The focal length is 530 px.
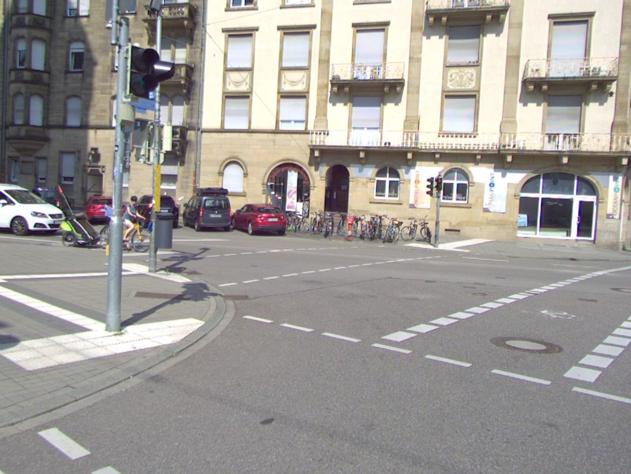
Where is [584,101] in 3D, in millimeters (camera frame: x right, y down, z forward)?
(13584, -6648, 28589)

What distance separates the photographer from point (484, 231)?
2956cm

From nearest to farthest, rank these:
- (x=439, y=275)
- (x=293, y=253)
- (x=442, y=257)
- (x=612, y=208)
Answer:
(x=439, y=275), (x=293, y=253), (x=442, y=257), (x=612, y=208)

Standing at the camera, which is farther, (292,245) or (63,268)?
(292,245)

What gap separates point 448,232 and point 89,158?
907 inches

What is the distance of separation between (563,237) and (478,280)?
1871cm

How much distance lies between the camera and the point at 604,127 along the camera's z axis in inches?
1117

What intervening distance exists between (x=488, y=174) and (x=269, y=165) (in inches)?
480

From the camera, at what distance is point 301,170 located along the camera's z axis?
31.3 m

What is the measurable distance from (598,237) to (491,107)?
8.30 meters

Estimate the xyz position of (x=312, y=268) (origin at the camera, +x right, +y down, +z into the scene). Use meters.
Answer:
(-0.09, 0.76, 13.28)

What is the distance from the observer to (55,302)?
7178mm

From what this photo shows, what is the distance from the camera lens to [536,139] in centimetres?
2862

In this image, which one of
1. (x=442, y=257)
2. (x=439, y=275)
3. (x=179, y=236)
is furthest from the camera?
(x=179, y=236)

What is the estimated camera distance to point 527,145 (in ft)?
94.3

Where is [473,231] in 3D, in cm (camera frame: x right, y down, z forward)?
(835, -29, 2966)

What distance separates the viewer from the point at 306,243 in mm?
21935

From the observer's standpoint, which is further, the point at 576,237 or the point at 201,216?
the point at 576,237

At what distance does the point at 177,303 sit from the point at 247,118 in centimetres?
2520

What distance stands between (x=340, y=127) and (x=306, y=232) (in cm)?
724

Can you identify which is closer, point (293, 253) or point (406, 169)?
point (293, 253)

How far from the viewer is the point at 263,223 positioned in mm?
24910

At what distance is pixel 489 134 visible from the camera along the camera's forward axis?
1140 inches
